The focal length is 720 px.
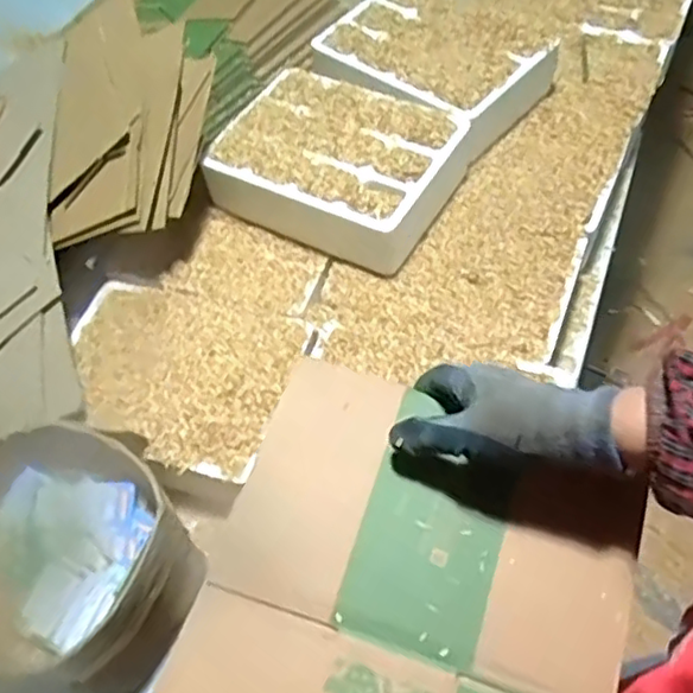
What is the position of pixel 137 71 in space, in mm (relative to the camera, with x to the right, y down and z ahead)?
(-228, -299, 787)

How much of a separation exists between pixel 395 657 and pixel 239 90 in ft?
2.320

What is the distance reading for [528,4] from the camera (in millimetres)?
1066

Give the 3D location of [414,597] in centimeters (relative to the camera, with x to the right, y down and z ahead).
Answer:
(4.6, 17.1, 49.1)

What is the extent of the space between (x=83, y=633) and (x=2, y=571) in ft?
0.293

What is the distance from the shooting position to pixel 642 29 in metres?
1.017

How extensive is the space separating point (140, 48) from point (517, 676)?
2.393 ft

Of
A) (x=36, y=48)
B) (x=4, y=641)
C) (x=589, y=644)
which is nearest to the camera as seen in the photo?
(x=589, y=644)

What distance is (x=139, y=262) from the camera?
0.816m

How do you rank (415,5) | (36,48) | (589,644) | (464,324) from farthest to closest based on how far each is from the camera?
(36,48) → (415,5) → (464,324) → (589,644)

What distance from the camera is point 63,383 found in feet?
2.308

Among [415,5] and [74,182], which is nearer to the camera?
[74,182]

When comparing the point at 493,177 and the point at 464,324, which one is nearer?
the point at 464,324

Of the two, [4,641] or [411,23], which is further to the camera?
[411,23]

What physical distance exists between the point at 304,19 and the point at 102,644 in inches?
35.45

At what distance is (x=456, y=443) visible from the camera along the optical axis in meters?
0.475

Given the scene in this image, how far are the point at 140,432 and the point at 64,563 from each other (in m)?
0.131

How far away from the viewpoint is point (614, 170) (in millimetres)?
844

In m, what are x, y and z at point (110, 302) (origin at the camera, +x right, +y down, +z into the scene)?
(-0.252, -0.048, 0.774)

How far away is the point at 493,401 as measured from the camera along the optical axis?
0.475 meters

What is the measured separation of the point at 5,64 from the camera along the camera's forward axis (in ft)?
4.067

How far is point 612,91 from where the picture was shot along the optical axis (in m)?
0.916

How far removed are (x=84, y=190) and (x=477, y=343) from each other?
43.7 cm
